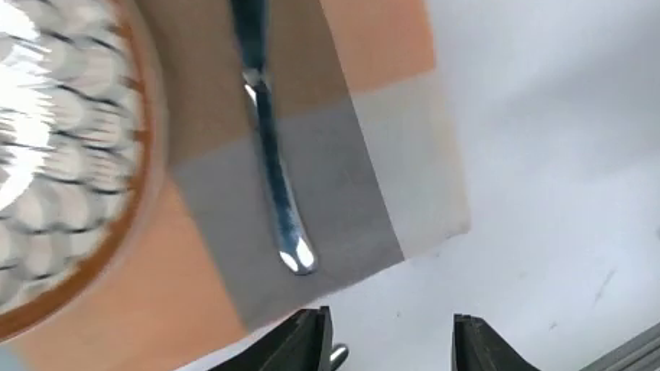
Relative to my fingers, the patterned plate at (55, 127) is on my left.
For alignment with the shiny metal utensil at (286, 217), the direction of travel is left.
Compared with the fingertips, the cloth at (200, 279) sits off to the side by 10.6 cm left.
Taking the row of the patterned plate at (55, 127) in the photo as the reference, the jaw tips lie below it.
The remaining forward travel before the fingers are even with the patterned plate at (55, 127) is 11.9 cm.
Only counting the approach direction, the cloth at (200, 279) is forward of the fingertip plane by 10.1 cm.
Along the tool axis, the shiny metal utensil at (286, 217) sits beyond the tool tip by 13.3 cm.
